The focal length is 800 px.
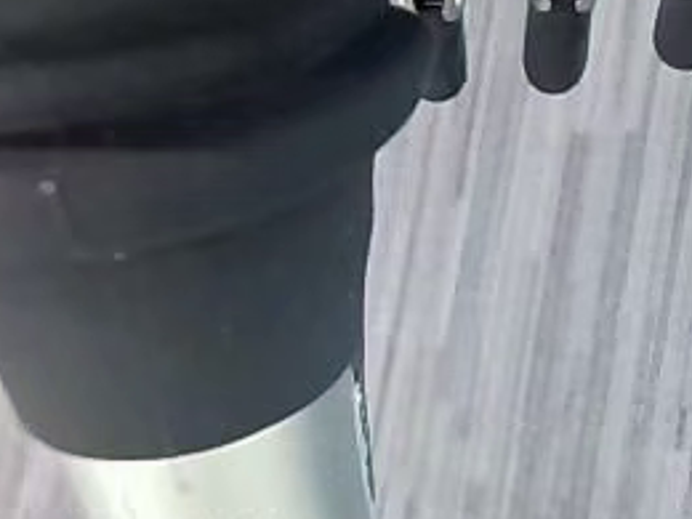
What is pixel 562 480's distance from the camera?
2.597 ft

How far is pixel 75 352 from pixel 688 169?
2.487 ft

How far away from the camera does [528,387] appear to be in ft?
2.763

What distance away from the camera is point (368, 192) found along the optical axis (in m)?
0.069

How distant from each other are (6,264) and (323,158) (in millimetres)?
24

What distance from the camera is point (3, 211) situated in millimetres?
57

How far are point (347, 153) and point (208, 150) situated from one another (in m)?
0.011

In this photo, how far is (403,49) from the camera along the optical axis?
0.209 ft

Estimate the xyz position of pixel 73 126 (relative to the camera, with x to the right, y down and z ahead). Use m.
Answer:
(-0.018, -0.009, 0.056)

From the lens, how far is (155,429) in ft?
0.221

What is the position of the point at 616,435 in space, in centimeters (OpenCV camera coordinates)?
(26.1, 16.9, 75.4)

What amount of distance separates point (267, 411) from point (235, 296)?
11 mm

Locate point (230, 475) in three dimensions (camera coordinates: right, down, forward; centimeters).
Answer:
(-1.0, 1.8, 6.9)

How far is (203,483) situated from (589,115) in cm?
82.9

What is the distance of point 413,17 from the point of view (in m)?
0.067

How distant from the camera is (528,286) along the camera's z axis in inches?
33.96

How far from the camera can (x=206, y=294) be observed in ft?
0.204

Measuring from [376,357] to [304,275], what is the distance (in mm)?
989
